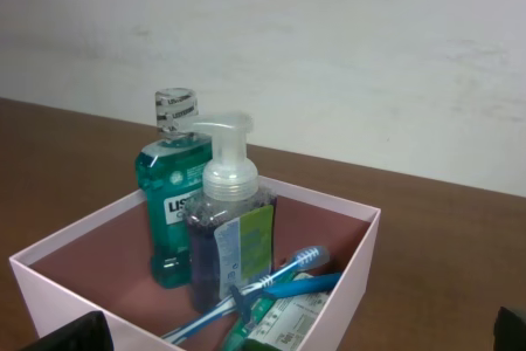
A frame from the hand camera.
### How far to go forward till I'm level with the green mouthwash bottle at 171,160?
That'd be 0.210 m.

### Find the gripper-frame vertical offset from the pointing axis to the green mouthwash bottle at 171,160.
It's 0.030 m down.

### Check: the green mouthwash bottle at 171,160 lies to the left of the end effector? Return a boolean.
true

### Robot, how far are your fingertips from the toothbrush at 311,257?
It measures 0.251 m.

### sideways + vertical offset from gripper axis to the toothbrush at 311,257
The gripper should go 0.015 m right and 0.125 m down.

